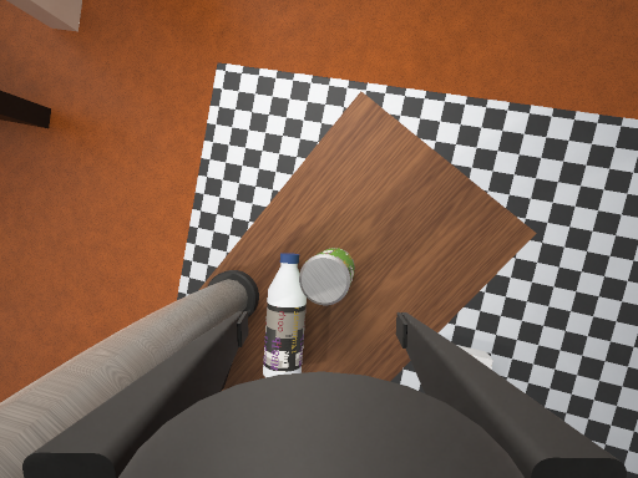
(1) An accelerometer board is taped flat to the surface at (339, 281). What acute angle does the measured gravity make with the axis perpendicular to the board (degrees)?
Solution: 1
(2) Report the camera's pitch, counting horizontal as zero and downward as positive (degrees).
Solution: 80
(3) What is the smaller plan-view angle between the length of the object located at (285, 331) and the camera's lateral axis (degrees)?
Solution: 86
